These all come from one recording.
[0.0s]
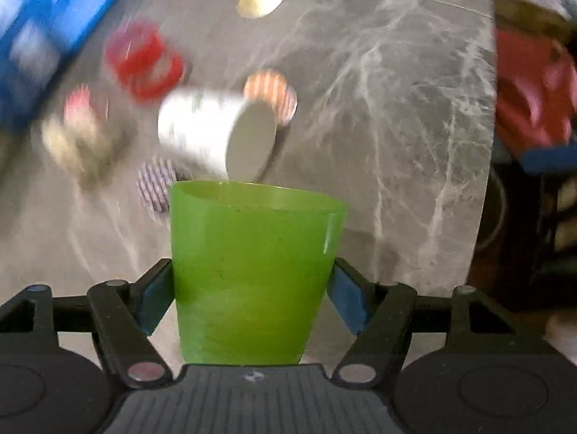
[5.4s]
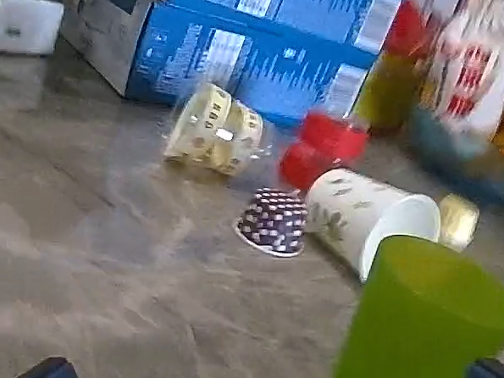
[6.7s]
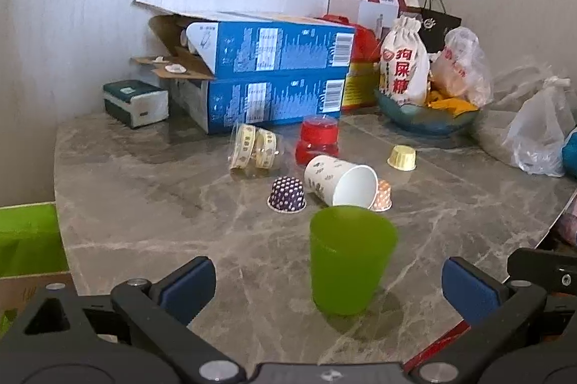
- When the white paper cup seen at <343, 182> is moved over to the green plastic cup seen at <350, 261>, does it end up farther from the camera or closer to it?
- closer
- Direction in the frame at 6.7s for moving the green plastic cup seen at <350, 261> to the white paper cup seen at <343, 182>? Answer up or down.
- up
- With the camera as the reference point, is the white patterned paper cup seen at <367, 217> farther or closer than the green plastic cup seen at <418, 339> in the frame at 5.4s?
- farther
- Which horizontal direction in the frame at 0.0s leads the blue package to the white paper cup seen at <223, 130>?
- right
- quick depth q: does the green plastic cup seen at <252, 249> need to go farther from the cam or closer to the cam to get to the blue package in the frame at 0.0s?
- farther
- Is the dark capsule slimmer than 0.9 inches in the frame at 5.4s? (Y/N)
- N
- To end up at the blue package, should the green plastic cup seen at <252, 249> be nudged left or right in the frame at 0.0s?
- left
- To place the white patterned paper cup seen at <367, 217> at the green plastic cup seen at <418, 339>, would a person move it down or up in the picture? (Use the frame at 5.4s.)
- down
